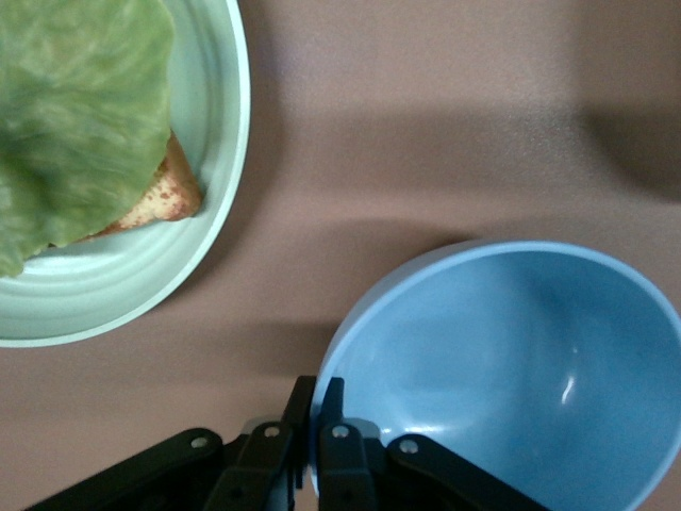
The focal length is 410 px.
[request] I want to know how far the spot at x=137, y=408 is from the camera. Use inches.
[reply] roughly 8.1 in
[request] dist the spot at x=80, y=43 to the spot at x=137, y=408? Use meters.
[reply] roughly 0.163 m
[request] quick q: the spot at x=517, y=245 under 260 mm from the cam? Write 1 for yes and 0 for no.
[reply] 1
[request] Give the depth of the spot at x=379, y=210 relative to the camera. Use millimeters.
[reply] roughly 175 mm
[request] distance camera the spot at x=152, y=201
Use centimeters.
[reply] roughly 14.9 cm
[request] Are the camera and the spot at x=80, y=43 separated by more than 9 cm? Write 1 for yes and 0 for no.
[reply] 1
